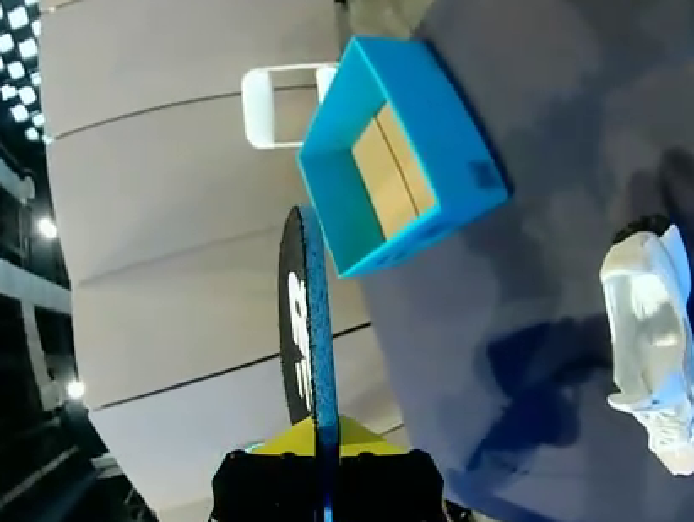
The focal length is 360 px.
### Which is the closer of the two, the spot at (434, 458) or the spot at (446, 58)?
the spot at (446, 58)

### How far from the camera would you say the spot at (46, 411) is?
383.0 cm

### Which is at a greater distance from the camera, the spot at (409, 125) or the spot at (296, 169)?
the spot at (296, 169)

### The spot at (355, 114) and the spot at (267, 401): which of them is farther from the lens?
the spot at (267, 401)

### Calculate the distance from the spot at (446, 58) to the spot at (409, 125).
18.5 cm

